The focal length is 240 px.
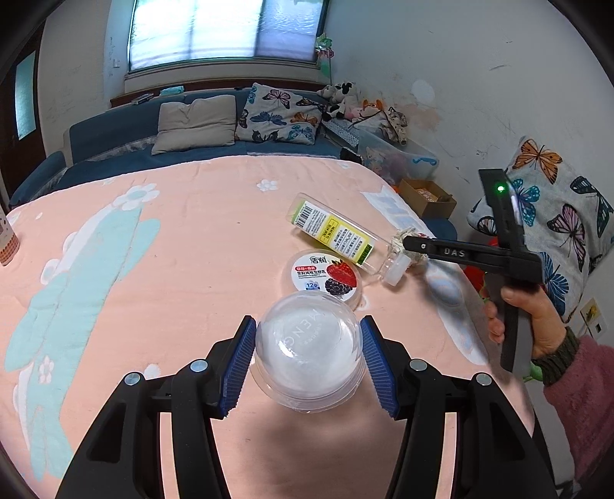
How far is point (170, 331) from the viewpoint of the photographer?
203 mm

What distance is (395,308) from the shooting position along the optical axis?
0.267 meters

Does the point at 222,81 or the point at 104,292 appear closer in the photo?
the point at 104,292

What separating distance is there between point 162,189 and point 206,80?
200.4cm

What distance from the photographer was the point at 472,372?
21.1 cm

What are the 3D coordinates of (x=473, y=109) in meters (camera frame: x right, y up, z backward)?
(0.826, 0.748, -0.760)

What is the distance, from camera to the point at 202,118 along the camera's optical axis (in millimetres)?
1324

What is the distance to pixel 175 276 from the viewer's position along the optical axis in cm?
25.0

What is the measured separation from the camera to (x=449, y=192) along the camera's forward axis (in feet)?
3.489

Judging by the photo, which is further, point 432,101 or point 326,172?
point 432,101

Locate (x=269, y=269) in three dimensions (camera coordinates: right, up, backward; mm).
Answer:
(-44, -10, -281)

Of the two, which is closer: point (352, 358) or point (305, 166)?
point (352, 358)

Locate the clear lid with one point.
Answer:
[309, 352]

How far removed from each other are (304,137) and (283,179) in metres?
1.303

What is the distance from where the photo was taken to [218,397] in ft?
0.212

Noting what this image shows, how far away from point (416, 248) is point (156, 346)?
295mm

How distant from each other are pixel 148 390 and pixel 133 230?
32.3cm

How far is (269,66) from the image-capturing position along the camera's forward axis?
179.4 cm
